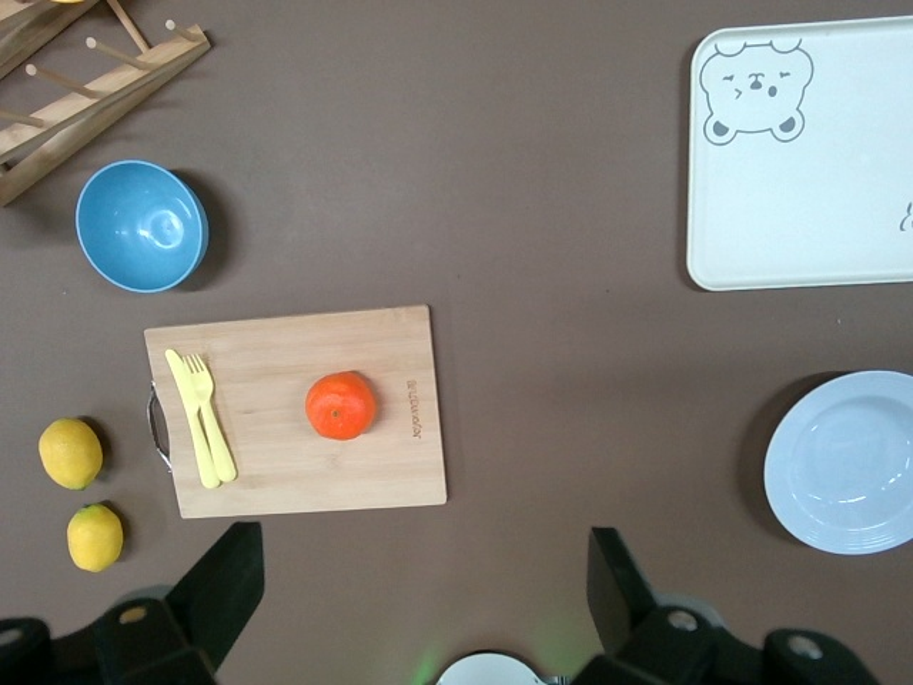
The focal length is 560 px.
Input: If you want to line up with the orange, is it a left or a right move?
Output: Left
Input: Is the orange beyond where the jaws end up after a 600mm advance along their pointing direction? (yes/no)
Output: No
